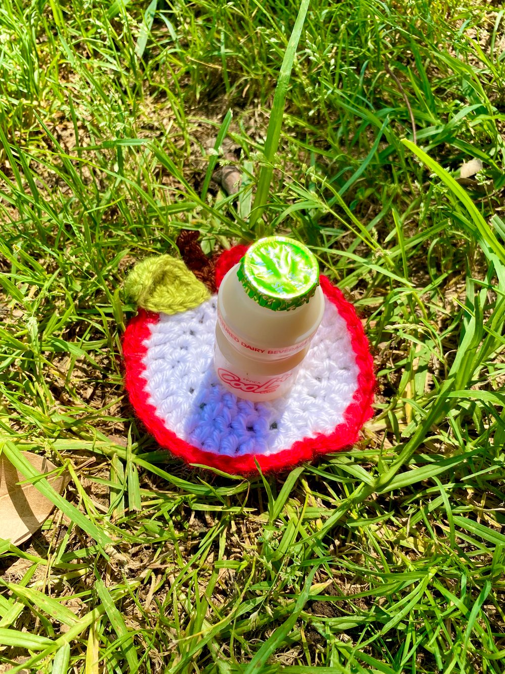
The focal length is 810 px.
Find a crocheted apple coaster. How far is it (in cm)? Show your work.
Pixel: (230, 418)
Endpoints: (125, 382), (371, 398)
Size in pixels = √((371 − 125)² + (398 − 382)²) = 247 px
True size ≈ 11.0 cm
Depth = focal length × true size ÷ size in pixels = 810 × 11.0 ÷ 247 = 36.1 cm
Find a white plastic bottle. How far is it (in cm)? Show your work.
Pixel: (266, 317)
Endpoints: (246, 398), (288, 238)
Size in pixels = √((288 − 246)² + (398 − 238)²) = 165 px
True size ≈ 6.1 cm
Depth = focal length × true size ÷ size in pixels = 810 × 6.1 ÷ 165 = 29.9 cm
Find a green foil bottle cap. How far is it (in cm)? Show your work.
Pixel: (279, 273)
Endpoints: (240, 263), (318, 283)
Size in pixels = √((318 − 240)² + (283 − 263)²) = 81 px
True size ≈ 2.8 cm
Depth = focal length × true size ÷ size in pixels = 810 × 2.8 ÷ 81 = 28.0 cm
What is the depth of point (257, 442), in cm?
35.5
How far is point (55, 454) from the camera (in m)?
0.359
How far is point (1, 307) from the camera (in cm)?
38.9
